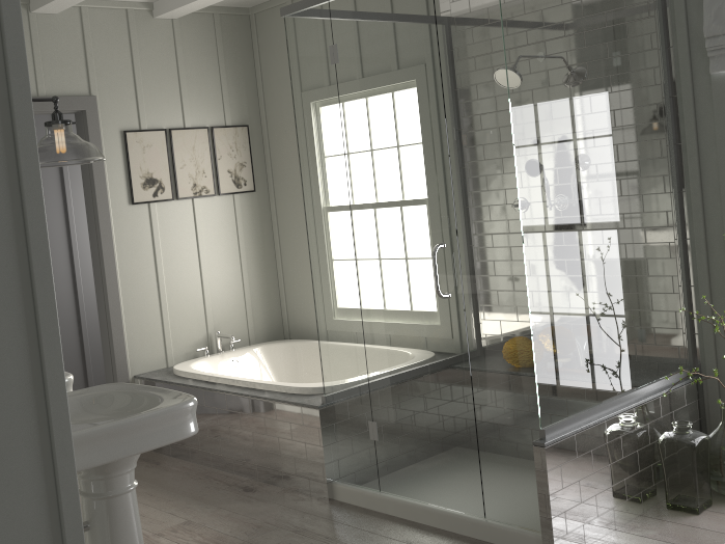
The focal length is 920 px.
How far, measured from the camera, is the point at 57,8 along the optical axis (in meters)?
5.08

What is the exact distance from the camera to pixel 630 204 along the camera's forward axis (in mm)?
4080

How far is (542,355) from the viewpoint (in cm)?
361

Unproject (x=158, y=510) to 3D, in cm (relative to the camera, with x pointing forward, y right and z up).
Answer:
(449, -101, -118)

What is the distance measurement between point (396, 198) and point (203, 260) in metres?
2.35

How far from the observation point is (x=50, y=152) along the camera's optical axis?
2290 millimetres

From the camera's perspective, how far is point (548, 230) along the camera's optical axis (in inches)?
144

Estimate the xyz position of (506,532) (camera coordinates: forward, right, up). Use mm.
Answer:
(3763, 562, -1027)

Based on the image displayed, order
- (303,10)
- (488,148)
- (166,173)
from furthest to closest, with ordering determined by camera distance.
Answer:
(166,173) → (303,10) → (488,148)

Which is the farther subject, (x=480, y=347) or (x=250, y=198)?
(x=250, y=198)

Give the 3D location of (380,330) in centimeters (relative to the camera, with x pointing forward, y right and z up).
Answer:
(412, 7, -26)

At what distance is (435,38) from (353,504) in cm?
216

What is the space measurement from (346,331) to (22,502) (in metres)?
2.22

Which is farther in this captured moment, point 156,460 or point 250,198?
point 250,198

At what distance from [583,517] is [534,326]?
78cm

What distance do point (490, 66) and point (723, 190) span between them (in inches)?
53.3

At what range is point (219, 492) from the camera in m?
4.69

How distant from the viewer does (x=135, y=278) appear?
220 inches

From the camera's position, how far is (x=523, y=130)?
3.54m

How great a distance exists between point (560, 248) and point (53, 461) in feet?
7.20

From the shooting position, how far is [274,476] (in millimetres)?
4723

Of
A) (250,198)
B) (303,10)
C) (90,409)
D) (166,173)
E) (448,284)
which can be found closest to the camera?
(90,409)

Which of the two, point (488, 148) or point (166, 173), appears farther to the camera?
point (166, 173)
